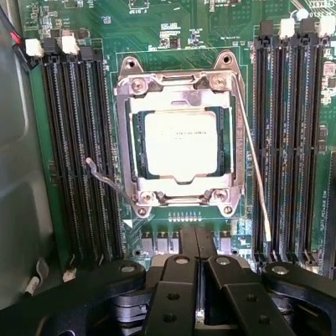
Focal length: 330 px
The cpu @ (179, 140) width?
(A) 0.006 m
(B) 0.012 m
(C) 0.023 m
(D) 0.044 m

(D)

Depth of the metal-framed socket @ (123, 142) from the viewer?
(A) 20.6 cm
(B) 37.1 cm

(A)

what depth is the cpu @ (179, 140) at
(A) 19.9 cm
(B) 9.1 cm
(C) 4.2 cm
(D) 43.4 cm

(A)

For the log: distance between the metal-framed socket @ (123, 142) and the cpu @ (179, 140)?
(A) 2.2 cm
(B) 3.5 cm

(B)

